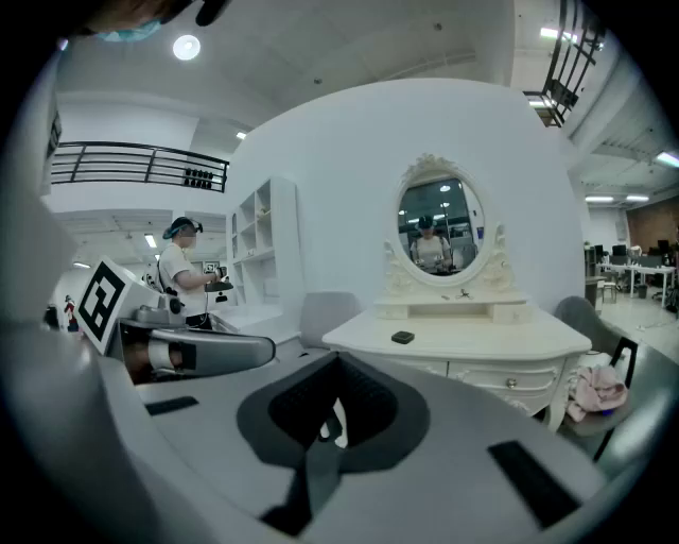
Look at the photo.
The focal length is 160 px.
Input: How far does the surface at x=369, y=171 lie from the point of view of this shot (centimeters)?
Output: 92cm
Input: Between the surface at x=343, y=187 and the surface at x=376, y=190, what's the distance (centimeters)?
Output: 27cm
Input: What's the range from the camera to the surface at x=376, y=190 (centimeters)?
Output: 92cm
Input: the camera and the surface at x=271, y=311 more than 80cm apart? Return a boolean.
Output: True
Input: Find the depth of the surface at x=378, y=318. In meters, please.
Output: 0.82m
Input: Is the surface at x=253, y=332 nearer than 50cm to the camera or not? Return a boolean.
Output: False
